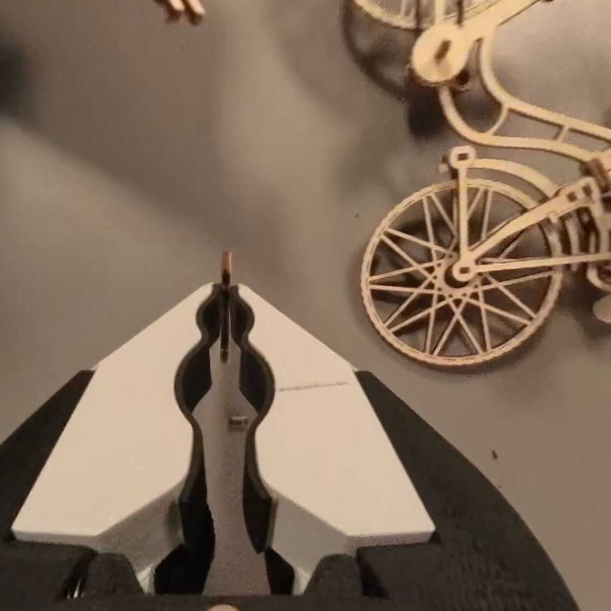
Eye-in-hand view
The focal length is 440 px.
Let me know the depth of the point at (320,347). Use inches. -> approx. 4.1 inches
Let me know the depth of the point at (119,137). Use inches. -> approx. 6.3 inches
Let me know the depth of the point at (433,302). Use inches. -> approx. 6.8 inches
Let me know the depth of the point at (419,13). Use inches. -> approx. 6.0 inches
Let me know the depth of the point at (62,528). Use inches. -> approx. 2.3 inches
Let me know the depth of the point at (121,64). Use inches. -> approx. 6.3 inches
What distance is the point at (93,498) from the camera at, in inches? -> approx. 2.5 inches
